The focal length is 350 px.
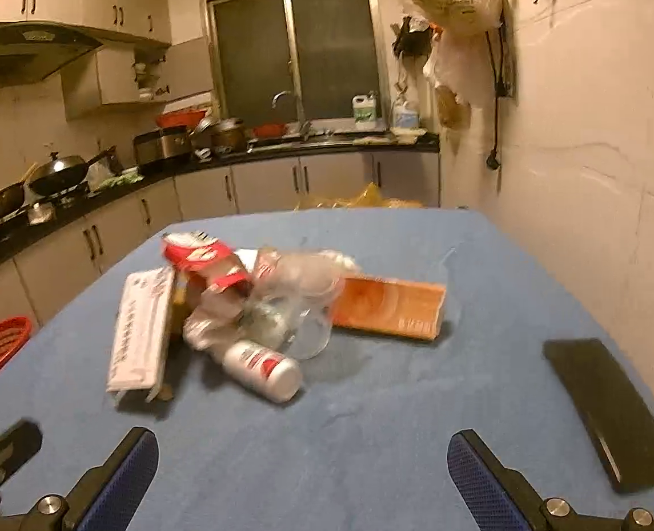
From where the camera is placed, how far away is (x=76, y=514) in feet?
0.15

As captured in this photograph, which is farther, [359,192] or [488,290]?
[359,192]

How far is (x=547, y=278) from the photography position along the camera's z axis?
0.41 m

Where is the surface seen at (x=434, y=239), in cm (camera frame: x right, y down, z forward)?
(17.2, -4.5, 54.3)

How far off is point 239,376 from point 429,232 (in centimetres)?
43.0

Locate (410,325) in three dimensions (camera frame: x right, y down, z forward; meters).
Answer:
(0.073, 0.051, 0.297)

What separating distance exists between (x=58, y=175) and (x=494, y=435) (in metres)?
1.68

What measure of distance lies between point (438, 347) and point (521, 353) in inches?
3.11

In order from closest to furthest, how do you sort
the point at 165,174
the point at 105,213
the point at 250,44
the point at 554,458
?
the point at 554,458 → the point at 105,213 → the point at 165,174 → the point at 250,44

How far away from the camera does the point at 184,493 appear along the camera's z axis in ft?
0.54

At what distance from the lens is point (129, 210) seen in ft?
4.66

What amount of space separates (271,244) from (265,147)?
67.40 inches

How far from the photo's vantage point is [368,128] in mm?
2138

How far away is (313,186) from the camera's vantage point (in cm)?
176.8

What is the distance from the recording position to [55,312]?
941 millimetres

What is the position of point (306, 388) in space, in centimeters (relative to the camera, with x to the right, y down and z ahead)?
(-1.5, 9.2, 25.0)

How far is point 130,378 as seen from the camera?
22.5cm

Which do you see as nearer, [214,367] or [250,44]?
[214,367]

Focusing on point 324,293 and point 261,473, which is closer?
point 261,473

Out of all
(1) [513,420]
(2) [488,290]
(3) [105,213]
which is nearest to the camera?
(1) [513,420]

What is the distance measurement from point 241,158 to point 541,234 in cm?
150.0

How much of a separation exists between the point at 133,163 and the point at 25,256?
153.6 centimetres

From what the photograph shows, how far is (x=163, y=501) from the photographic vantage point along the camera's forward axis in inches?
6.14
